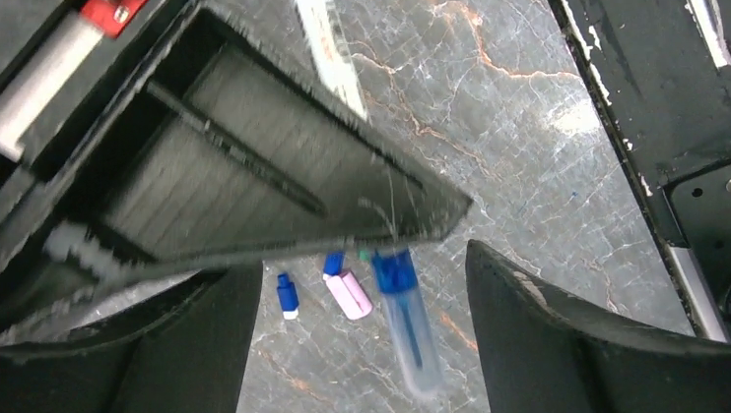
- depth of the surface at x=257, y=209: 10.5 cm
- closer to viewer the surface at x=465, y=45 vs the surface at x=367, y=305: The surface at x=465, y=45
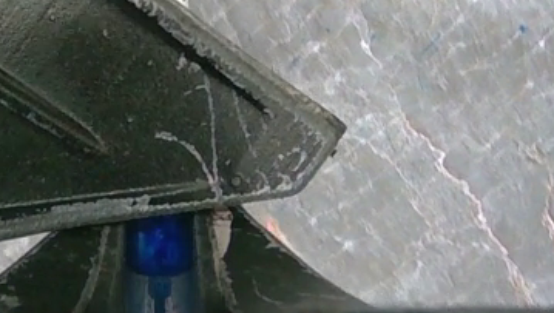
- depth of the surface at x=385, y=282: 34.6 cm
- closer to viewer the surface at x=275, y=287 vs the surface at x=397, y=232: The surface at x=275, y=287
